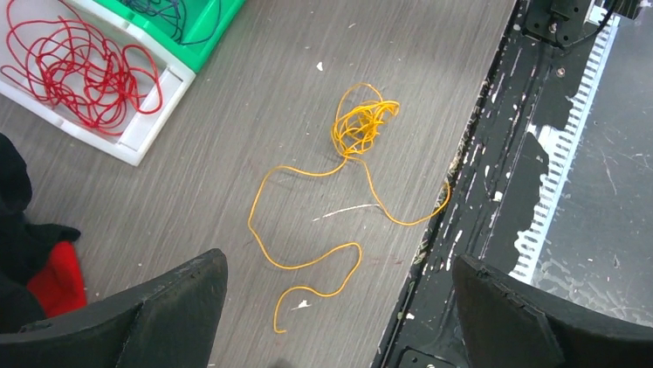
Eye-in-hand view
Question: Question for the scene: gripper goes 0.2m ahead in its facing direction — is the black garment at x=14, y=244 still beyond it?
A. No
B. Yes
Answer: A.

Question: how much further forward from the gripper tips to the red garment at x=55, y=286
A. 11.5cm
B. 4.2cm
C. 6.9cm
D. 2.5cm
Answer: A.

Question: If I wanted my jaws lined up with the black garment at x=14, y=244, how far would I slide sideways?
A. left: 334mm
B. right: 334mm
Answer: A.

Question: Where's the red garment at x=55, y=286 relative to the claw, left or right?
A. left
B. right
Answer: A.

